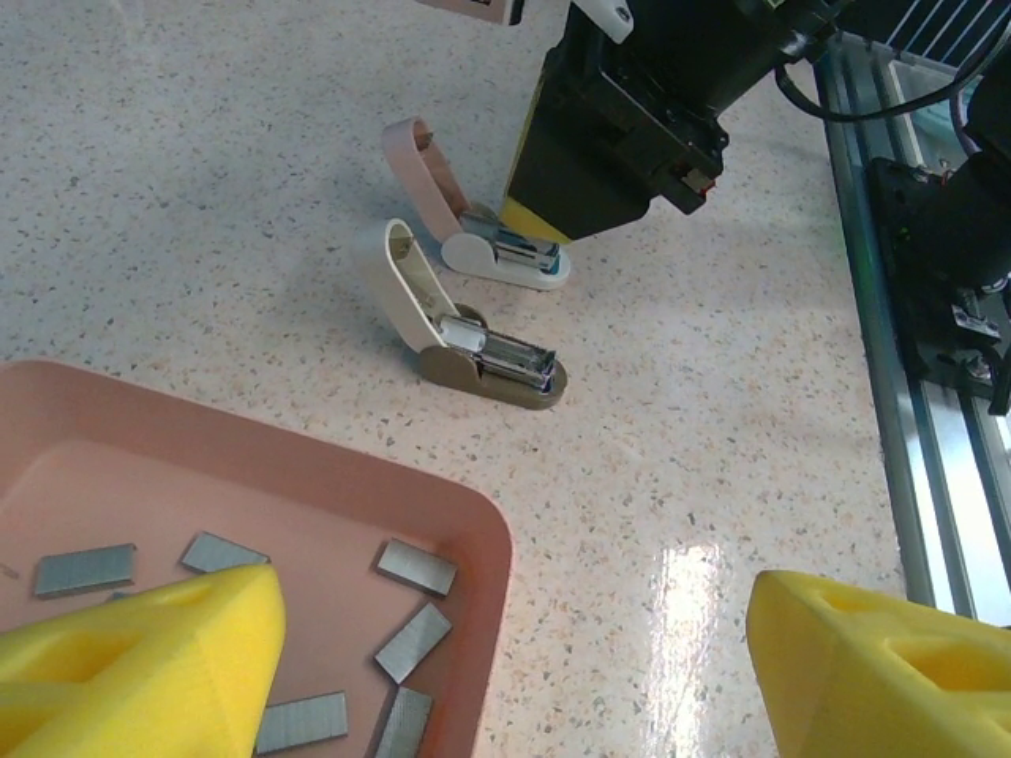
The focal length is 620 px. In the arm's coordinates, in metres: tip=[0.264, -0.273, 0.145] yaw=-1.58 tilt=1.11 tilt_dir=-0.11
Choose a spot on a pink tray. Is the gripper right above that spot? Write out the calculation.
Pink tray: at (474, 529)
Spot straight below the gripper: (437, 717)
Error right in the picture ≈ 0.006 m
Error up in the picture ≈ 0.055 m
Picture right, in the arm's axes = (cos(yaw), sin(yaw)) = (cos(-1.58), sin(-1.58)) = (-0.009, -1.000)
Picture up, in the arm's axes = (-sin(yaw), cos(yaw)) = (1.000, -0.009)
Move = error right · picture right + error up · picture up = 0.006 · (-0.009, -1.000) + 0.055 · (1.000, -0.009) = (0.055, -0.006) m
Goal = tip + move = (0.264, -0.273) + (0.055, -0.006) = (0.319, -0.279) m
Length of the move = √(0.055² + (-0.006)²) = 0.055 m
Lined up (within 0.02 m)? 0.055 ≥ 0.02, so no
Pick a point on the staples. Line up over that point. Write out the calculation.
Staples: at (414, 566)
Spot straight below the gripper: (437, 717)
Error right in the picture ≈ -0.011 m
Error up in the picture ≈ 0.048 m
Picture right, in the arm's axes = (cos(yaw), sin(yaw)) = (cos(-1.58), sin(-1.58)) = (-0.009, -1.000)
Picture up, in the arm's axes = (-sin(yaw), cos(yaw)) = (1.000, -0.009)
Move = error right · picture right + error up · picture up = -0.011 · (-0.009, -1.000) + 0.048 · (1.000, -0.009) = (0.048, 0.011) m
Goal = tip + move = (0.264, -0.273) + (0.048, 0.011) = (0.312, -0.262) m
Length of the move = √(0.048² + 0.011²) = 0.049 m
Lined up to begin with (within 0.02 m)? 0.049 ≥ 0.02, so no
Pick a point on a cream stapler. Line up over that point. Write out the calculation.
Cream stapler: at (458, 324)
Spot straight below the gripper: (437, 717)
Error right in the picture ≈ -0.003 m
Error up in the picture ≈ 0.146 m
Picture right, in the arm's axes = (cos(yaw), sin(yaw)) = (cos(-1.58), sin(-1.58)) = (-0.009, -1.000)
Picture up, in the arm's axes = (-sin(yaw), cos(yaw)) = (1.000, -0.009)
Move = error right · picture right + error up · picture up = -0.003 · (-0.009, -1.000) + 0.146 · (1.000, -0.009) = (0.146, 0.002) m
Goal = tip + move = (0.264, -0.273) + (0.146, 0.002) = (0.410, -0.271) m
Length of the move = √(0.146² + 0.002²) = 0.146 m
Lined up to begin with (within 0.02 m)? 0.146 ≥ 0.02, so no
